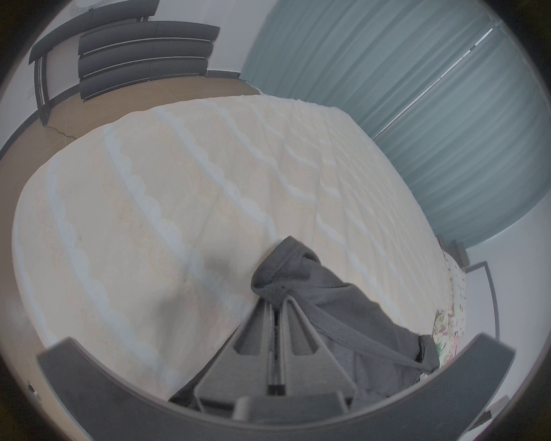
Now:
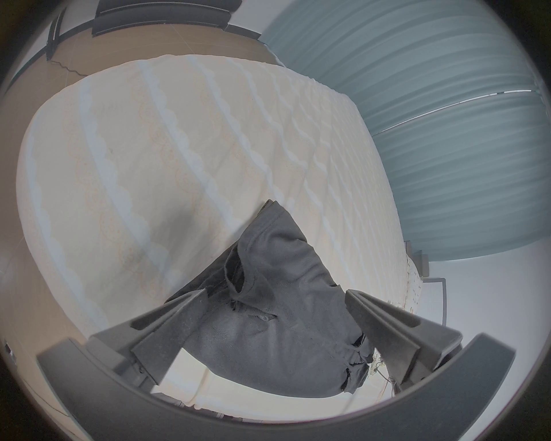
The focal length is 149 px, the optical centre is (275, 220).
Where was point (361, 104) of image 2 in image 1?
[352, 111]
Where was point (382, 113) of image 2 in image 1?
[375, 114]
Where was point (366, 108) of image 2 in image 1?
[358, 113]
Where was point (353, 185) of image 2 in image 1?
[372, 200]
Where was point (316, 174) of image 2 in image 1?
[328, 202]
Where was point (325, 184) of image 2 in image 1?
[341, 211]
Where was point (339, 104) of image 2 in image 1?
[332, 118]
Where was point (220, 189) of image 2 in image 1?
[208, 262]
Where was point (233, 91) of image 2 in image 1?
[209, 134]
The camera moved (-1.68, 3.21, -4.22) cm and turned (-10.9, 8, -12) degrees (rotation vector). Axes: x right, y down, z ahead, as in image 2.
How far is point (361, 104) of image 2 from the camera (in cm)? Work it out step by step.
Same point in image 1: (352, 111)
Lens distortion: too large to triangulate
Depth ~ 102.5 cm
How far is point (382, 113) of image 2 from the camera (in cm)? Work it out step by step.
Same point in image 1: (375, 114)
Lens distortion: too large to triangulate
Depth ~ 95.8 cm
